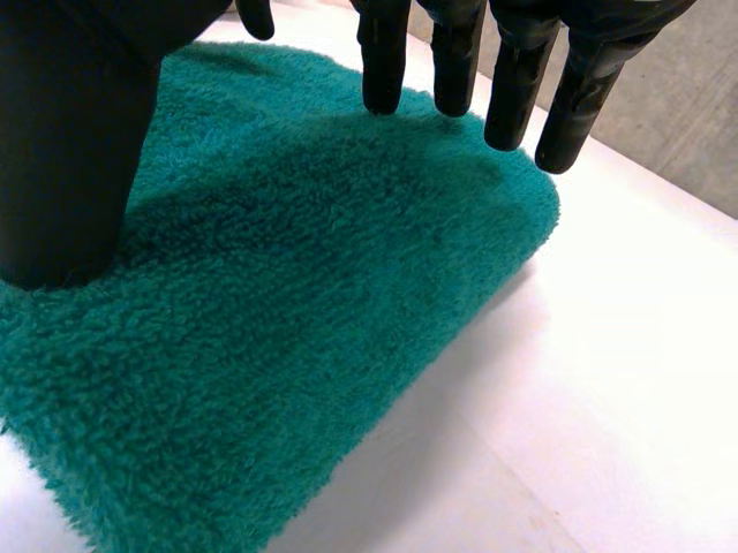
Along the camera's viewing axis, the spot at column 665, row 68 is 53cm out.
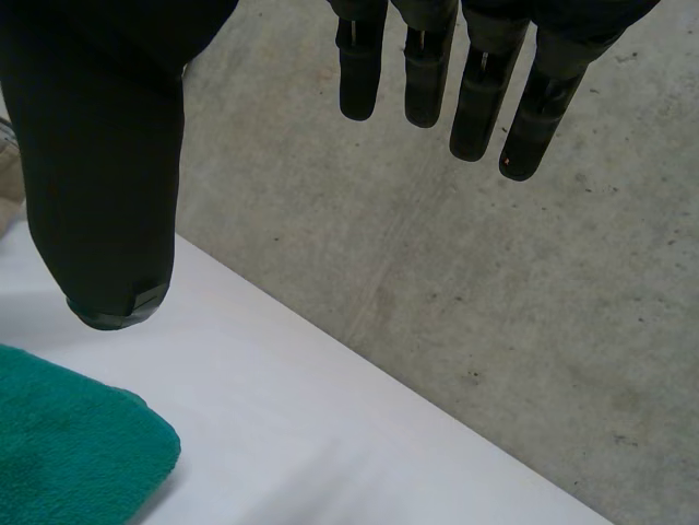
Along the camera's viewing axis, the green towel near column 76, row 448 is 26cm out.
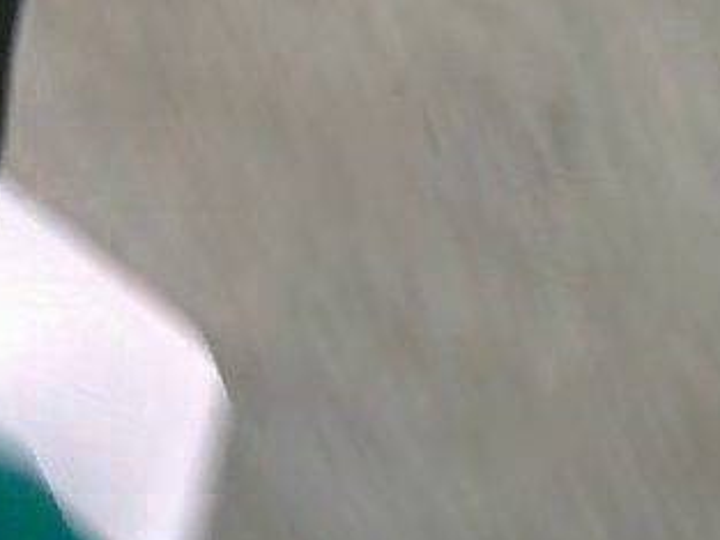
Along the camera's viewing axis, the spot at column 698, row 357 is 65cm out.
